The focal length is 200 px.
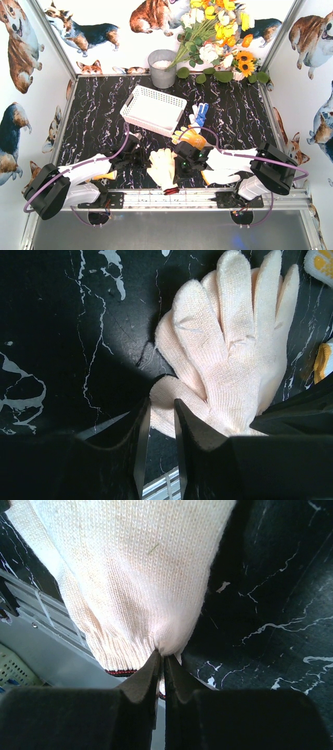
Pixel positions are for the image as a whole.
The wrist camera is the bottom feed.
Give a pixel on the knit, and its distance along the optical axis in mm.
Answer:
(130, 567), 93 mm

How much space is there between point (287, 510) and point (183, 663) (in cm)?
12.0

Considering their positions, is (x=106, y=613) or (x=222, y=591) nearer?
(x=222, y=591)

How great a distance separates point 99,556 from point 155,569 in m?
0.029

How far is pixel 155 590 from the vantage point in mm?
98

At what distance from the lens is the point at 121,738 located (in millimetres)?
33

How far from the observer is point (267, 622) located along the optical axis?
0.318ft

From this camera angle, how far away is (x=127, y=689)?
0.077 m

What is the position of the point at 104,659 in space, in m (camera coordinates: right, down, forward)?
(-0.051, 0.026, 0.166)

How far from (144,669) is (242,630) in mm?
55

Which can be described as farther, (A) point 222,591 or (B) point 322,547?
(A) point 222,591

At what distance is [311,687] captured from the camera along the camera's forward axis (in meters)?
0.110

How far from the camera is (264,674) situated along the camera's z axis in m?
0.122

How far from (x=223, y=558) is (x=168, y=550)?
2.4 centimetres

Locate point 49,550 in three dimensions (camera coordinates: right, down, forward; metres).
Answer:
(-0.071, -0.046, 0.122)

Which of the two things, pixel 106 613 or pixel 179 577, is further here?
pixel 106 613

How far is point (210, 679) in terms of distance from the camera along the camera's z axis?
15.7cm

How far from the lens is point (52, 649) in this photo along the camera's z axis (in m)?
0.336
